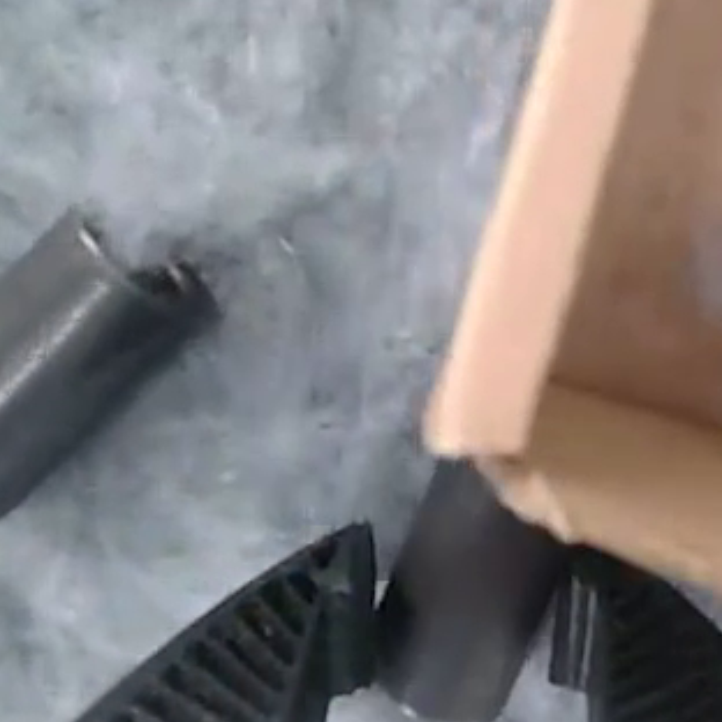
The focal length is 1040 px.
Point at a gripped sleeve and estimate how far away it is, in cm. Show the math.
Location: (466, 628)
Edge pixels: (392, 569), (537, 631)
Size in pixels = √((537 − 392)² + (631 − 569)²) = 158 px
Physical size ≈ 1.9 cm
Depth = focal length × physical size / size in pixels = 1040 × 1.9 / 158 = 12.5 cm
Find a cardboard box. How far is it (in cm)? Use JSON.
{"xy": [544, 258], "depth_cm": 7.3}
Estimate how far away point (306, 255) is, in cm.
13.3
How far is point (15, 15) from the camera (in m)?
0.130
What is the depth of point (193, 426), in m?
0.140
